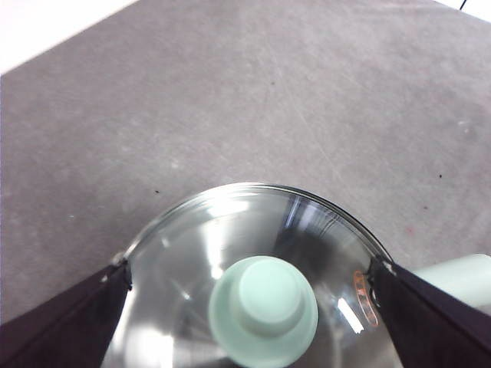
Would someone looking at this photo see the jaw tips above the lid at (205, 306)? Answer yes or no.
Yes.
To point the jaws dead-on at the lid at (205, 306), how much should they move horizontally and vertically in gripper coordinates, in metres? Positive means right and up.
[-0.024, -0.045]
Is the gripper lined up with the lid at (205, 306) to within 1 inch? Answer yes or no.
No.
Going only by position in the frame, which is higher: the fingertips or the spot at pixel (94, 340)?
The fingertips.
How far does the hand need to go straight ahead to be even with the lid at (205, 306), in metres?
0.035
